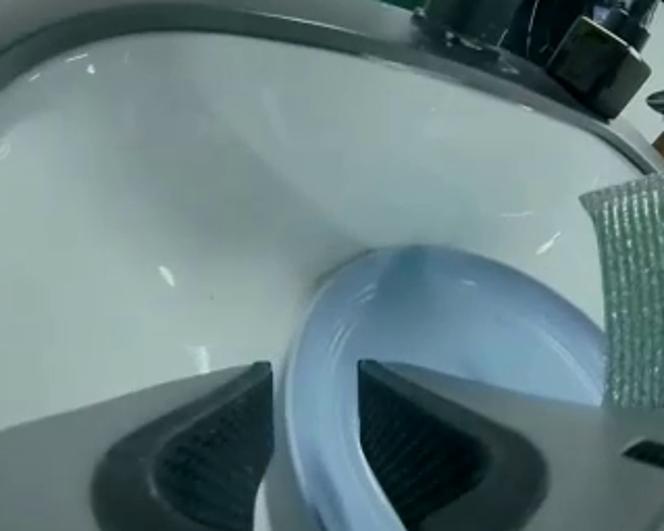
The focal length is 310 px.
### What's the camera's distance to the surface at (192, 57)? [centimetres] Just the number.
10.5

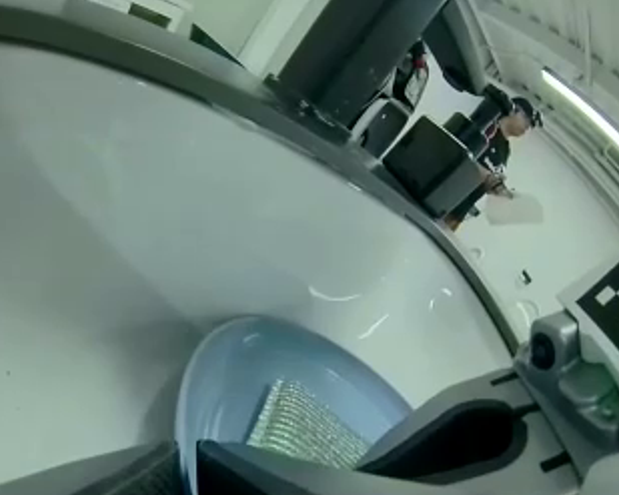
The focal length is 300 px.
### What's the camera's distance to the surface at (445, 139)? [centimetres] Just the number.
30.2

